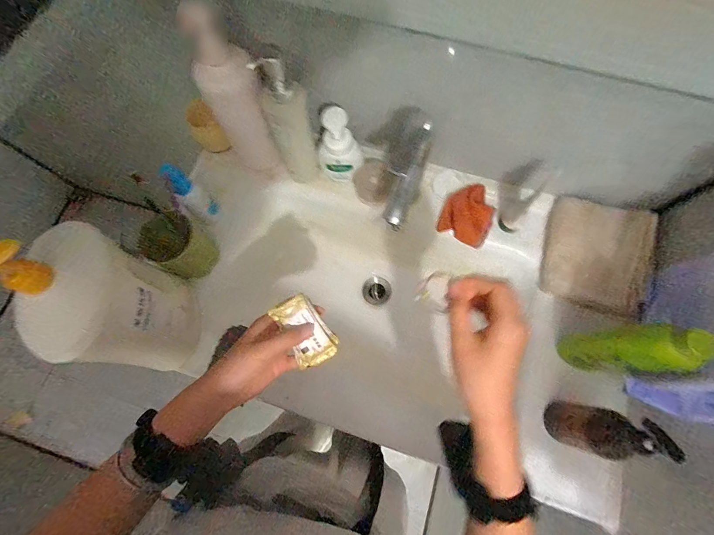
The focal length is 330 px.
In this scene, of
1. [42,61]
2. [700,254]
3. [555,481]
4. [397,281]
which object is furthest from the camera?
[397,281]

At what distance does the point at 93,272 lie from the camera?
15.25 inches

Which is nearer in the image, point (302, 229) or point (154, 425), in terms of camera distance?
point (154, 425)

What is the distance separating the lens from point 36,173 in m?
0.333

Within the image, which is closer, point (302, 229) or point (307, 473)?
point (307, 473)

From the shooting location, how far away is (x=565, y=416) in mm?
452

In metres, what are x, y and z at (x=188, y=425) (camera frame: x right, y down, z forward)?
(-0.164, 0.154, 0.321)

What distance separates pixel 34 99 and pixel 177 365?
0.385 metres

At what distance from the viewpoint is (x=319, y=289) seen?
0.715m

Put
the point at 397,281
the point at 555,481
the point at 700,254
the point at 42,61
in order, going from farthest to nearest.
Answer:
the point at 397,281, the point at 555,481, the point at 700,254, the point at 42,61

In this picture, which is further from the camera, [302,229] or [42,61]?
[302,229]

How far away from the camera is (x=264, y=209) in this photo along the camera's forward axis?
645mm

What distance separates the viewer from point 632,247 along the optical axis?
20.14 inches

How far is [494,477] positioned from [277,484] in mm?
248

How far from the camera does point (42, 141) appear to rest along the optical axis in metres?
0.328

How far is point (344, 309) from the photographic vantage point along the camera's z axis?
27.90 inches

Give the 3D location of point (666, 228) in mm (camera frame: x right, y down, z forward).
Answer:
(468, -59, 498)

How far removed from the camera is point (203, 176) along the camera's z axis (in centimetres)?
54.4

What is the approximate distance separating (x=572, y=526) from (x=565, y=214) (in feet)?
1.617

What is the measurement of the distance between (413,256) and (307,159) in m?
0.278

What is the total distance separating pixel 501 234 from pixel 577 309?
0.544ft

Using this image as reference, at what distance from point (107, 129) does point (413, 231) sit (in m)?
0.500

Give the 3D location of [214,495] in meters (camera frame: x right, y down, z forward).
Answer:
(-0.145, 0.233, 0.336)
